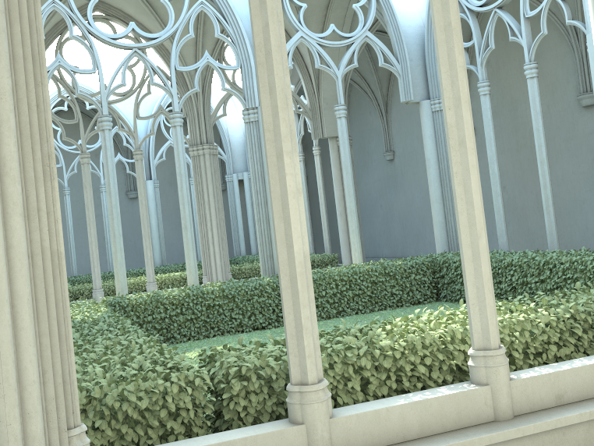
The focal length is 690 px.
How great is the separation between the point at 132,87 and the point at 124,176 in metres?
12.7

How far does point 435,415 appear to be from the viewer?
436cm

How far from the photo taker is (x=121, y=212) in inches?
1139

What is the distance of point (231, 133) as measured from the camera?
2680 centimetres

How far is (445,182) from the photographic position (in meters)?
14.3

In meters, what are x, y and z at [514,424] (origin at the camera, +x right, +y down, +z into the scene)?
(1.35, 1.25, 4.40)

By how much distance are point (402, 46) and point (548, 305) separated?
9.41m

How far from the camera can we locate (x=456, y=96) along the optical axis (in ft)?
15.0

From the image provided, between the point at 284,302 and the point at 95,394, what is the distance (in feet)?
4.05

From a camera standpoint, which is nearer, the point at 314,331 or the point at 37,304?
the point at 37,304

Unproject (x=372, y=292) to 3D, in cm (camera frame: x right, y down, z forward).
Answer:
(136, 125, 1269)

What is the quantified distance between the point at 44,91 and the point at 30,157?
386 millimetres

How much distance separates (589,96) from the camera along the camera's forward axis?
1586 cm

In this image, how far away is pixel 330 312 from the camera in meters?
12.3

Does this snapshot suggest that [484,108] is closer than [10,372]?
No

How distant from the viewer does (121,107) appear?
1024 inches

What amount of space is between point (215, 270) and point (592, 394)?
1298 cm

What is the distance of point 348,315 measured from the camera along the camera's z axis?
12.4 m

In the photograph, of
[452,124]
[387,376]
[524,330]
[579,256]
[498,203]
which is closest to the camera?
[452,124]

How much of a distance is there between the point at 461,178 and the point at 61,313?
2.63m

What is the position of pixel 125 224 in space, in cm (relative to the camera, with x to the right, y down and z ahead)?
(-724, 8, 2897)

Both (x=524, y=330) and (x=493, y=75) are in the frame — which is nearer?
(x=524, y=330)

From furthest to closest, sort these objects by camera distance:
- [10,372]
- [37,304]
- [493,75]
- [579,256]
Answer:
[493,75] > [579,256] > [37,304] > [10,372]
